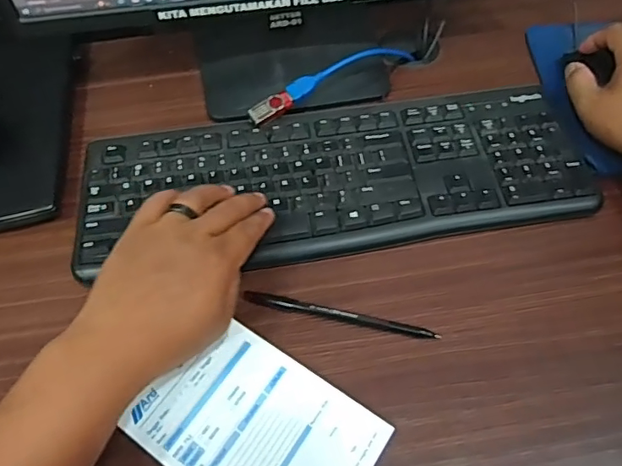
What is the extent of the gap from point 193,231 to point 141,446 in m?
0.149

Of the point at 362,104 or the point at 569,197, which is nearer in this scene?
the point at 569,197

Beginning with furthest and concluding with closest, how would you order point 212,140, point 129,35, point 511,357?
point 129,35
point 212,140
point 511,357

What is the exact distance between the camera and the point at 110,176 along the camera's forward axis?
17.82 inches

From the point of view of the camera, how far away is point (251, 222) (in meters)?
0.373

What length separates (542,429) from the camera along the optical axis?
34.9 centimetres

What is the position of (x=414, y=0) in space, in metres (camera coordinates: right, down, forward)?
(0.107, -0.241, 0.528)

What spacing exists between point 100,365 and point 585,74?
46.8cm

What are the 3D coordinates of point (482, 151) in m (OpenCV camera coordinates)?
(0.154, -0.073, 0.457)

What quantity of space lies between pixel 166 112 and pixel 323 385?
322 millimetres

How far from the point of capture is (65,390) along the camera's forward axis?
10.98 inches

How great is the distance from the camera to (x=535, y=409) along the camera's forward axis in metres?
0.355

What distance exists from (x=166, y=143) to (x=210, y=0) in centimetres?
13.7

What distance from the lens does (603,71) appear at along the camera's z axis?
1.573 ft

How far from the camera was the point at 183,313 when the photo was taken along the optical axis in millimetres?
311

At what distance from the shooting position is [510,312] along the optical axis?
1.266 feet

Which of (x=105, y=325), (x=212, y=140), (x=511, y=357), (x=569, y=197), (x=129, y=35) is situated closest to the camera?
(x=105, y=325)

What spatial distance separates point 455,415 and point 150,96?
42.7 centimetres

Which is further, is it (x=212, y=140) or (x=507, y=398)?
(x=212, y=140)

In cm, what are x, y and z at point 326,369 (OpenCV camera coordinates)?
(1.1, 9.9, 37.1)

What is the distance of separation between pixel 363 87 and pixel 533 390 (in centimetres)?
32.2

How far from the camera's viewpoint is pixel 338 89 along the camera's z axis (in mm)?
523
